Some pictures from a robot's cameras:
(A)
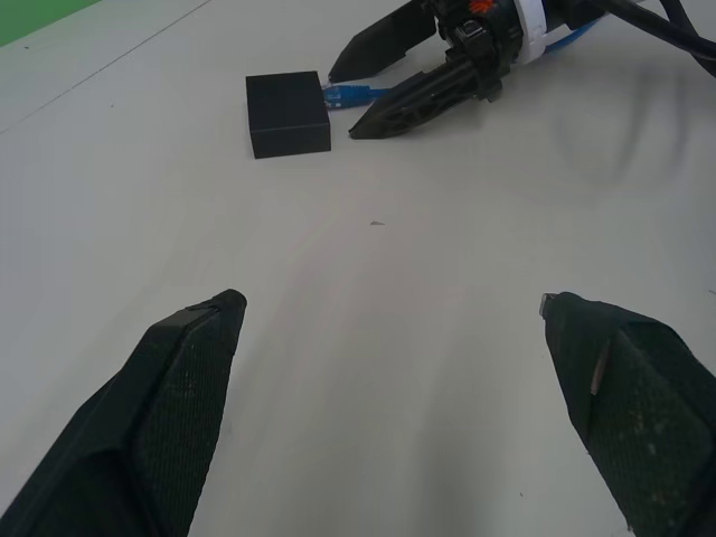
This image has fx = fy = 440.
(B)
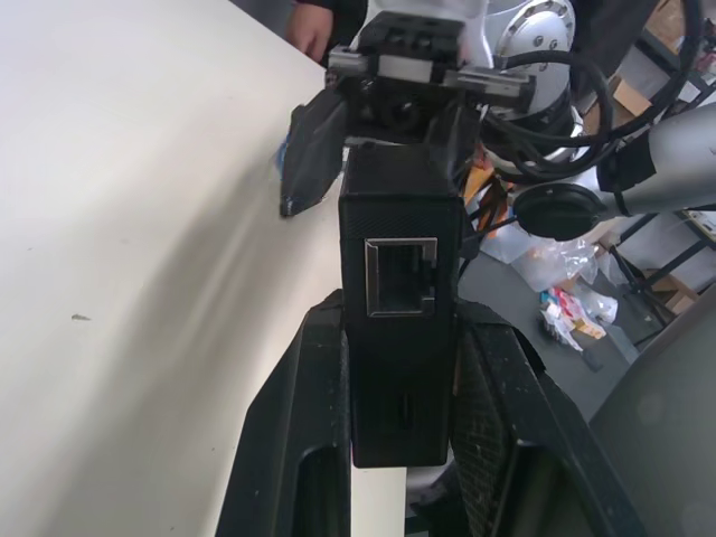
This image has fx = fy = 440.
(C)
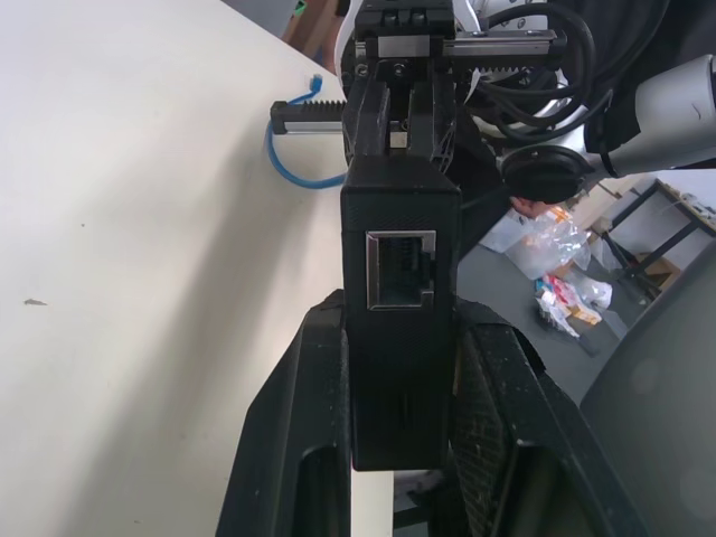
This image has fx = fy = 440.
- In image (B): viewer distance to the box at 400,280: 8.0 cm
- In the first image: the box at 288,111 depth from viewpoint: 26.4 cm
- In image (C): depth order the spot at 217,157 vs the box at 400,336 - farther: The spot at 217,157
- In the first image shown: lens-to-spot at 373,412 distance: 17.4 cm
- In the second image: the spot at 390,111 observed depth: 17.7 cm
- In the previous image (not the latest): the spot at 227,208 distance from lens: 29.2 cm
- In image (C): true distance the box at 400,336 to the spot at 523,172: 28.1 cm
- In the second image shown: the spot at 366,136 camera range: 18.7 cm
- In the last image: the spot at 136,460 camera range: 16.3 cm
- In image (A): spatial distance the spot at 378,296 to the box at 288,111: 13.3 cm
